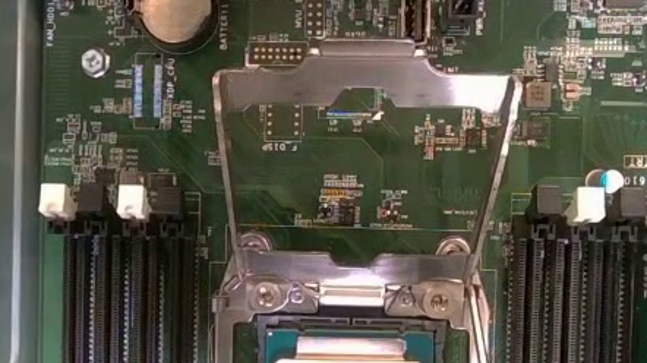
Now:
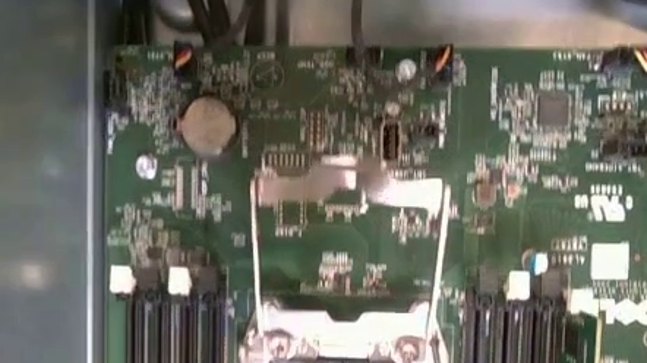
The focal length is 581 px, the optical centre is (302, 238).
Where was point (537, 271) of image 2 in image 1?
[612, 190]
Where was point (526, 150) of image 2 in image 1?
[589, 38]
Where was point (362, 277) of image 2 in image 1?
[375, 205]
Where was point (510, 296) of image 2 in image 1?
[577, 221]
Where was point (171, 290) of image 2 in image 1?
[121, 214]
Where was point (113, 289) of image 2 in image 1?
[43, 212]
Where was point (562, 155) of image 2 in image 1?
[637, 45]
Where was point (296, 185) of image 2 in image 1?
[288, 82]
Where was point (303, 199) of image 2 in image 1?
[299, 103]
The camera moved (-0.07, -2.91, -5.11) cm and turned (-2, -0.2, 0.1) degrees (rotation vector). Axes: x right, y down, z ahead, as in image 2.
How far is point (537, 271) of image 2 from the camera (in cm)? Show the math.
In image 1: (612, 190)
Lens distortion: small
Corrected for the turn = (612, 190) rotated by (2, 0.2, -0.1) degrees = (616, 169)
Disparity in y = 169 − 271 = -102 px
Pixels from centre = 169 − 238 = -69 px
Depth = (focal length × move down − pixels from centre × move ahead) / disparity = (581 × (-2.91) − (-69) × (-5.11)) / (-102) = (-1690.71 − 352.59) / (-102) = -2043.3 / (-102) = 20.0 cm
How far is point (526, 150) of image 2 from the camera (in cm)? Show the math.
In image 1: (589, 38)
Lens distortion: small
Corrected for the turn = (589, 38) rotated by (2, 0.2, -0.1) degrees = (595, 14)
Disparity in y = 14 − 150 = -136 px
Pixels from centre = 14 − 238 = -224 px
Depth = (focal length × move down − pixels from centre × move ahead) / disparity = (581 × (-2.91) − (-224) × (-5.11)) / (-136) = (-1690.71 − 1144.64) / (-136) = -2835.35 / (-136) = 20.8 cm
